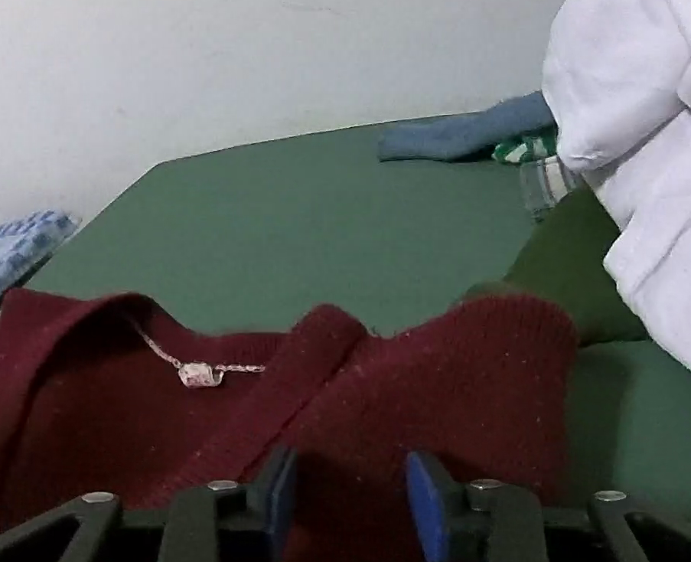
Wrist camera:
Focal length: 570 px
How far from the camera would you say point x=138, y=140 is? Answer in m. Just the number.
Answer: 0.686
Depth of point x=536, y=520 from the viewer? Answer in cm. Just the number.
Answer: 7.8
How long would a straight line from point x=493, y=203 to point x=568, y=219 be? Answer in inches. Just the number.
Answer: 3.0
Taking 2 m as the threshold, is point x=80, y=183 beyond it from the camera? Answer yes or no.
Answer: No.
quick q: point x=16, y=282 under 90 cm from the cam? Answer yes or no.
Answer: Yes.
